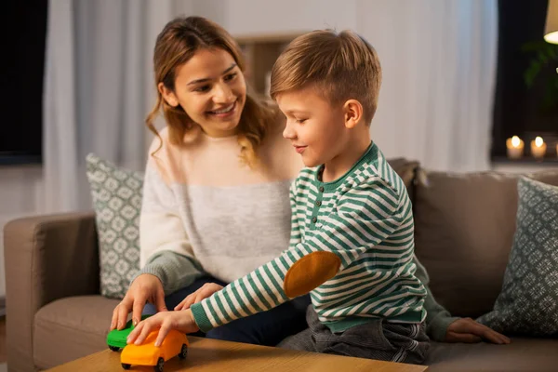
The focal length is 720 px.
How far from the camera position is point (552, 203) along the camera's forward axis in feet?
5.83

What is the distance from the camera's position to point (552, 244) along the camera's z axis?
1.74 meters

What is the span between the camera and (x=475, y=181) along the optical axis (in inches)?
83.7

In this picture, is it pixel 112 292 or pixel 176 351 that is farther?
pixel 112 292

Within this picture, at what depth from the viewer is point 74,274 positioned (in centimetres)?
239

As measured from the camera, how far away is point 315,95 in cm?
140

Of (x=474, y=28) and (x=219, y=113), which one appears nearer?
(x=219, y=113)

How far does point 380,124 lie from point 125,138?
1.53 metres

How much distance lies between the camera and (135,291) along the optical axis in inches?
57.7

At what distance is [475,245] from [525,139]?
6.47 ft

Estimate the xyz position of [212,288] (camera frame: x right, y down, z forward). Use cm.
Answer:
(-13, 20, 142)

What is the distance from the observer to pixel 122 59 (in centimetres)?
427

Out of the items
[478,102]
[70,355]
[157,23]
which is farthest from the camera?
[157,23]

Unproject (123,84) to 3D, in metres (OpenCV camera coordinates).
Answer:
(-0.93, -0.60, 4.29)

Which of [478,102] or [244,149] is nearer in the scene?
[244,149]

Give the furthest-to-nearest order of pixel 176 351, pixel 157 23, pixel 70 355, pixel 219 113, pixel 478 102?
pixel 157 23
pixel 478 102
pixel 70 355
pixel 219 113
pixel 176 351

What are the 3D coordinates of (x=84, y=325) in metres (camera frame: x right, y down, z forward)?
(-0.58, 0.41, 2.14)

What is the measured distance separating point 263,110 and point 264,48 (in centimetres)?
242

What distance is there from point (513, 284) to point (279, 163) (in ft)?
2.17

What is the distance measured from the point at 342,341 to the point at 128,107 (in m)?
3.12

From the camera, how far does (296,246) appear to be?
4.21ft

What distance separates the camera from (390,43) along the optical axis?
12.3 feet

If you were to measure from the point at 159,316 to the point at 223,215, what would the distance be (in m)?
0.65
